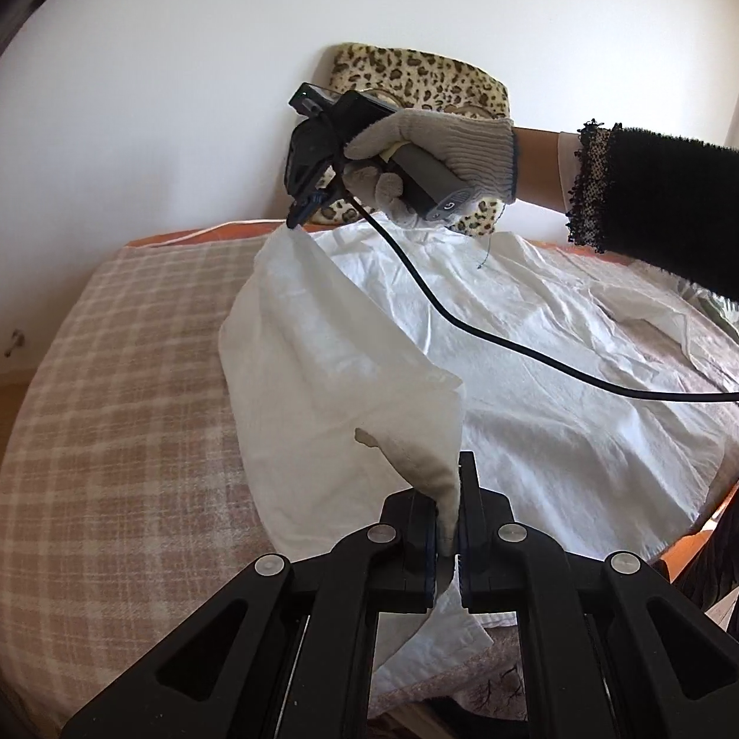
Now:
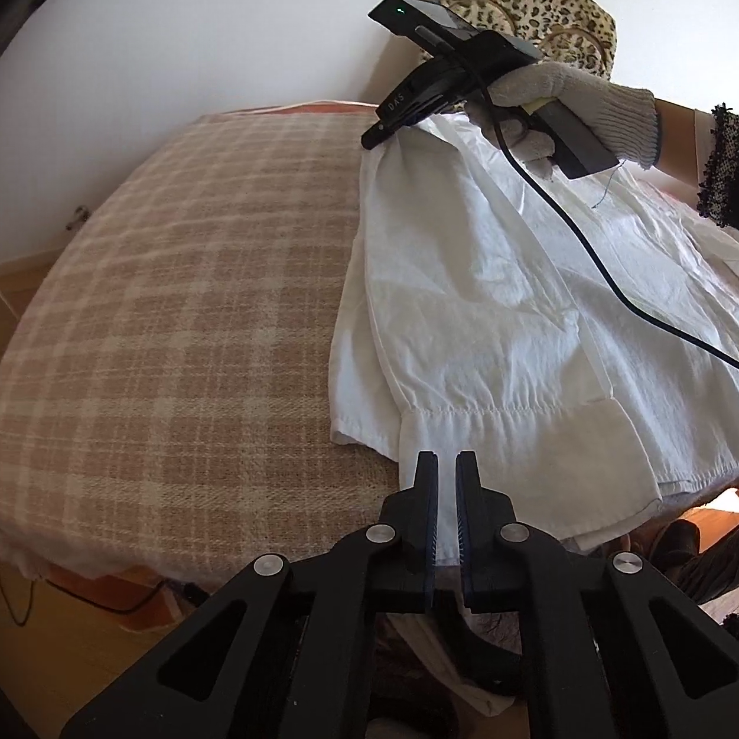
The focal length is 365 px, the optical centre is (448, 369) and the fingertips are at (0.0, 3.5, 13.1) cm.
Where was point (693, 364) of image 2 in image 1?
[608, 468]
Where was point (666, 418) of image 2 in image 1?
[587, 530]
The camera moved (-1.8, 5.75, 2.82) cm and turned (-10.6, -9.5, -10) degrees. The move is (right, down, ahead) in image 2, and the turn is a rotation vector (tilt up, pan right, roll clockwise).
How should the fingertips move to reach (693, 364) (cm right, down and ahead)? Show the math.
In image 1: (608, 468)
Lens distortion: too large to triangulate
Depth by eye: about 21.4 cm
Right of the camera: about 17.2 cm
Down from the camera: about -0.4 cm
From the fingertips = (right, down, depth) - fingertips = (17.2, -0.4, 21.4) - (0.0, 3.5, 13.1) = (17.2, -3.9, 8.3) cm
Between the fingers? no
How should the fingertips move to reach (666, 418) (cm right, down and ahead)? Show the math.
In image 1: (587, 530)
Lens distortion: too large to triangulate
Depth by eye: about 18.8 cm
Right of the camera: about 13.0 cm
Down from the camera: about 2.9 cm
From the fingertips = (right, down, depth) - fingertips = (13.0, 2.9, 18.8) - (0.0, 3.5, 13.1) = (13.0, -0.6, 5.7) cm
Between the fingers? no
